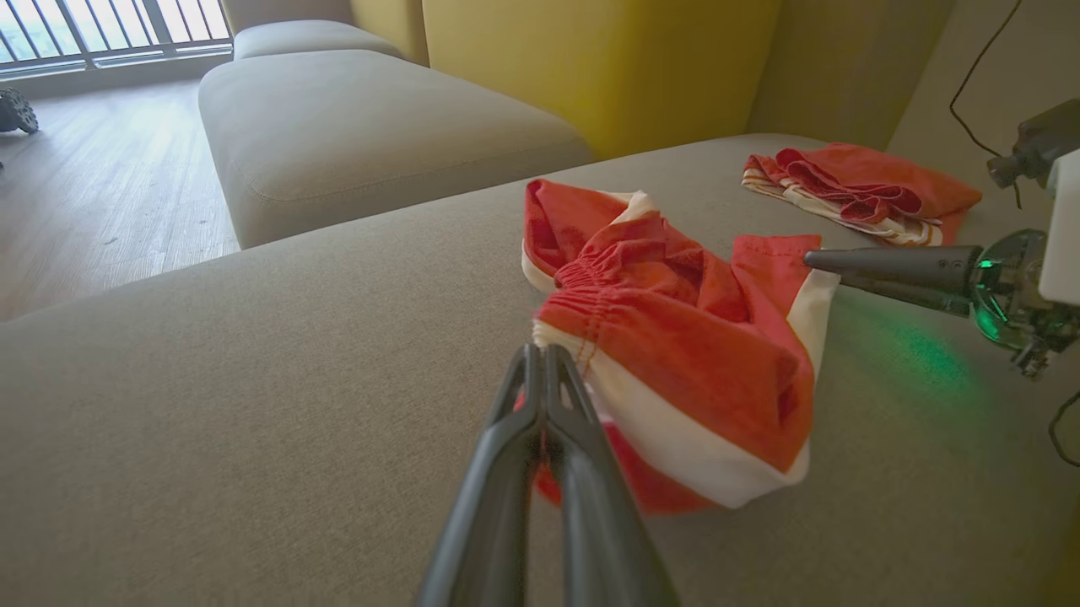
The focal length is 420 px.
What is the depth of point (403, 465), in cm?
17.7
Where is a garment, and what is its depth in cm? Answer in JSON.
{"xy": [898, 201], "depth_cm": 32.7}
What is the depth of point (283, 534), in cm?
15.5
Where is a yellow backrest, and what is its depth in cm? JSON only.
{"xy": [635, 66], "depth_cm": 66.3}
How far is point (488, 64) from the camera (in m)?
1.024
